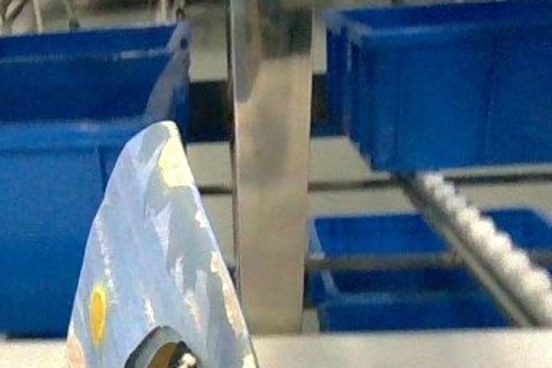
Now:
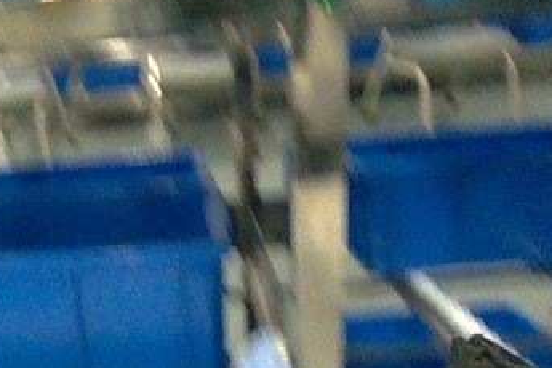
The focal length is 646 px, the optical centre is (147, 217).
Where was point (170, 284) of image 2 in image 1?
[86, 168]
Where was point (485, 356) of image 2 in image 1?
on the gripper
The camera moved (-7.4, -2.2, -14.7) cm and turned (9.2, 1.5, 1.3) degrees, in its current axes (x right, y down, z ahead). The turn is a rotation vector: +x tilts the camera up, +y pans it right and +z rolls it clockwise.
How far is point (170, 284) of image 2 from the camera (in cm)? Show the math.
Match in image 1: (86, 168)
Lens distortion: small
Without the rotation = (86, 168) rotated by (-9.2, -1.5, -1.3) degrees = (69, 274)
Shift in x = 69 - 170 = -101 px
Pixels from centre = 69 - 147 = -78 px
Depth = (focal length * move right - pixels from centre * move ahead) / shift = (646 * (-7.4) - (-78) * (-14.7)) / (-101) = (-4780.4 - 1146.6) / (-101) = -5927 / (-101) = 58.7 cm
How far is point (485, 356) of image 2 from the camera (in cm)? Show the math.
Match in image 1: it moves with the camera, so can't triangulate
Depth by eye: about 9.2 cm
